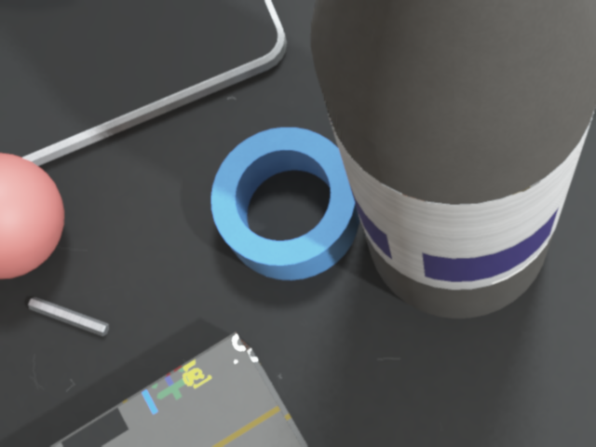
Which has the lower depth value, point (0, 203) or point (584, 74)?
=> point (584, 74)
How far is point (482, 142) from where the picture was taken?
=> 0.175 m
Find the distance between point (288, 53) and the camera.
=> 0.349 m
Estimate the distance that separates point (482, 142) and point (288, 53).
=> 0.185 m
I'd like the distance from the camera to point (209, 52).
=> 0.345 m
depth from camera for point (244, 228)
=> 0.311 m
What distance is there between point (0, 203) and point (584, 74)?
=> 0.197 m
